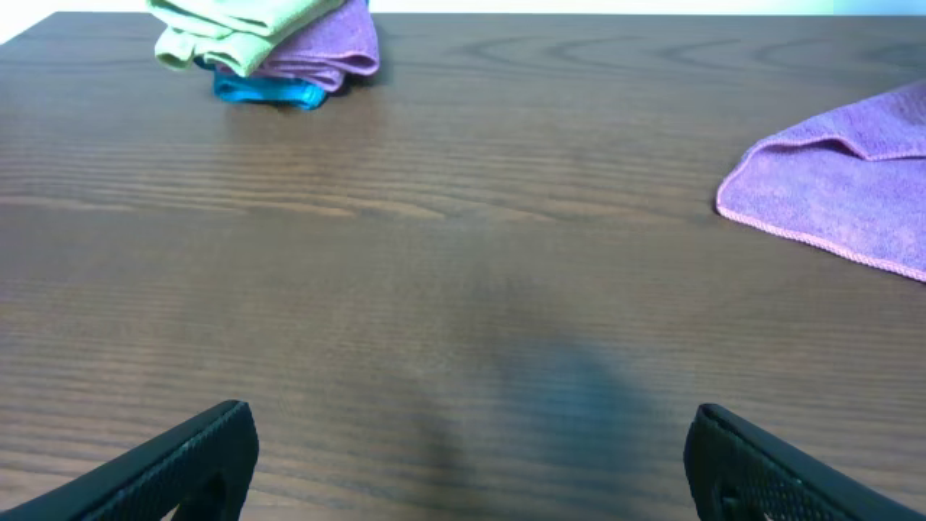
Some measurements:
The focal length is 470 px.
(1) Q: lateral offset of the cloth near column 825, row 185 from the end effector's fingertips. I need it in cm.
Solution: Just about 25.4 centimetres to the right.
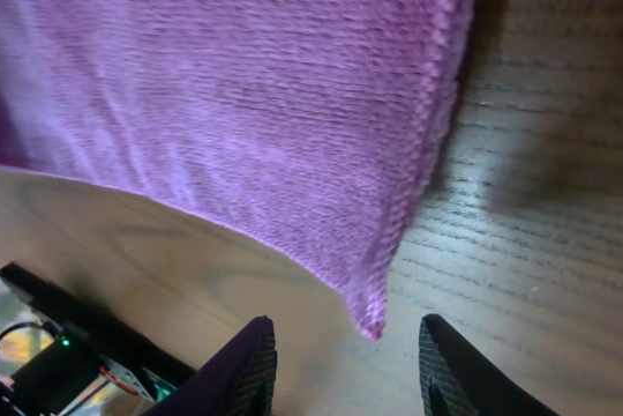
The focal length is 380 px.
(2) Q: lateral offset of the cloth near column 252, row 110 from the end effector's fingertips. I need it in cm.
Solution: Just about 2.8 centimetres to the left.
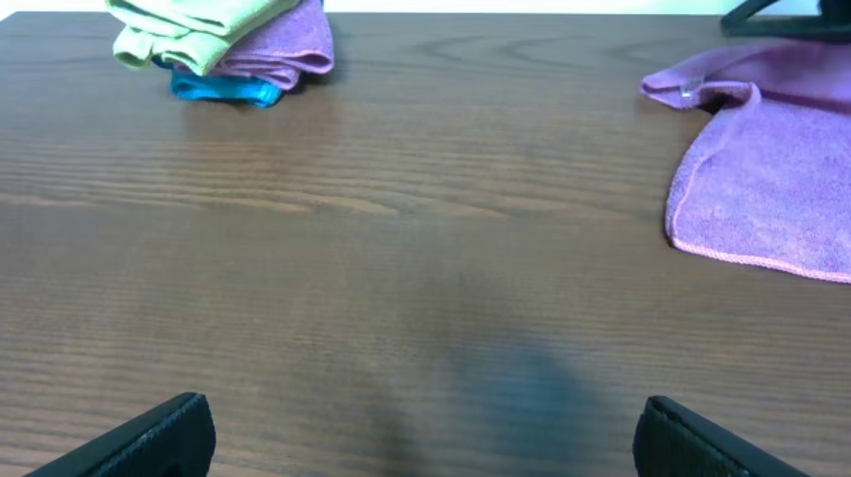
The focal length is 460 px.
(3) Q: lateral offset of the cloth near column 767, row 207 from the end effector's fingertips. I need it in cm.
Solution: Just about 23.7 centimetres to the right.
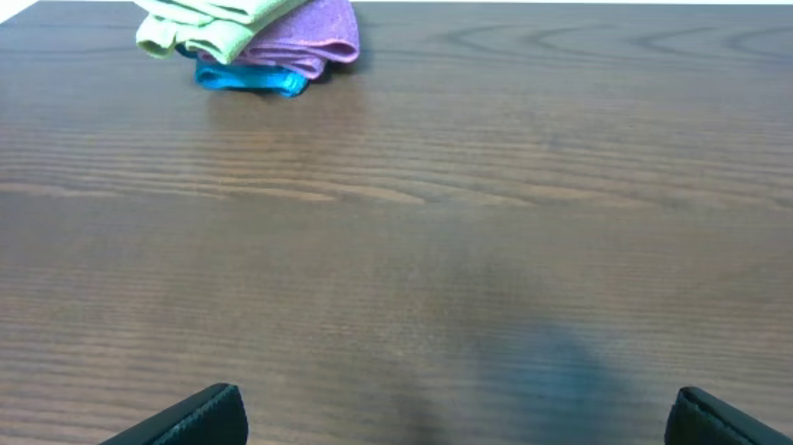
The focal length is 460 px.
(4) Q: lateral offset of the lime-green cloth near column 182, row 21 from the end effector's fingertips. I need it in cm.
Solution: Just about 19.9 centimetres to the left.
